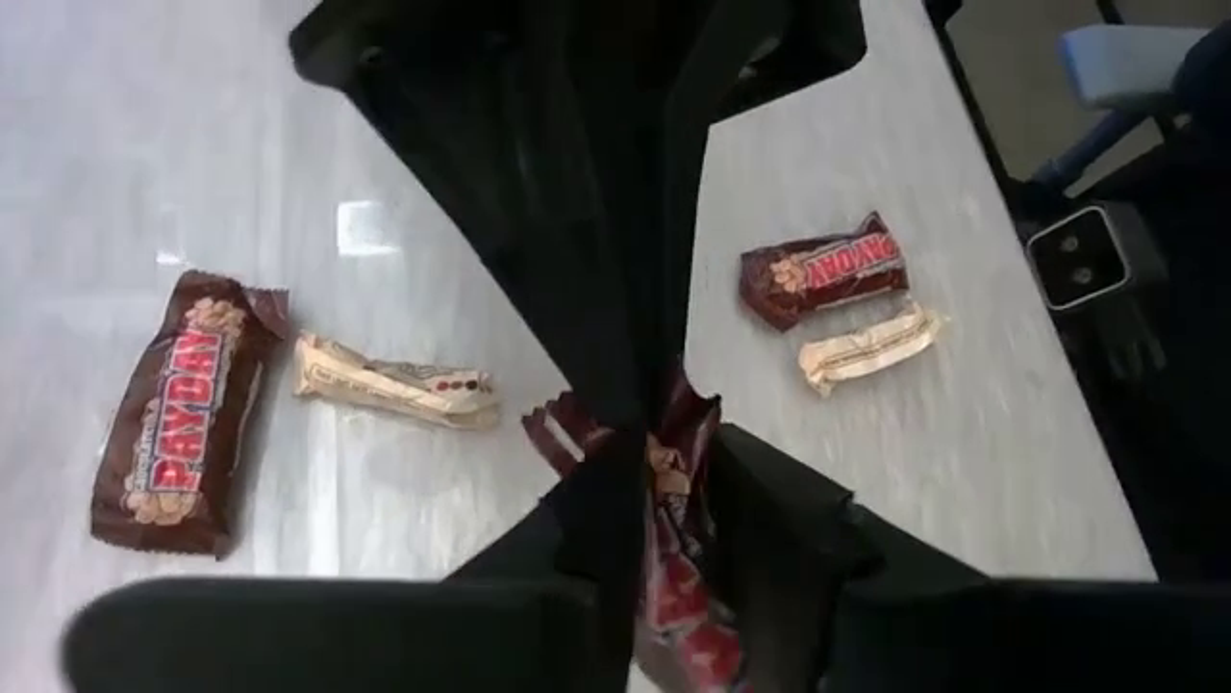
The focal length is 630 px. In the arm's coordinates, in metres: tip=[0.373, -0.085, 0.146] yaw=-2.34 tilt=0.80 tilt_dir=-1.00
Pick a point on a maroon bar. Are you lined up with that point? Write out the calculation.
Maroon bar: at (662, 549)
Going straight down, the gripper lands at: (678, 461)
Error right in the image ≈ -0.006 m
Error up in the image ≈ -0.015 m
Image right, in the arm's axes = (cos(yaw), sin(yaw)) = (cos(-2.34), sin(-2.34)) = (-0.696, -0.718)
Image up, in the arm's axes = (-sin(yaw), cos(yaw)) = (0.718, -0.696)
Move = error right × image right + error up × image up = -0.006 × (-0.696, -0.718) + (-0.015) × (0.718, -0.696) = (-0.007, 0.015) m
Target = tip + move = (0.373, -0.085) + (-0.007, 0.015) = (0.366, -0.070) m
Length of the move = √((-0.007)² + 0.015²) = 0.017 m
Lined up (within 0.02 m)? 0.017 < 0.02, so yes
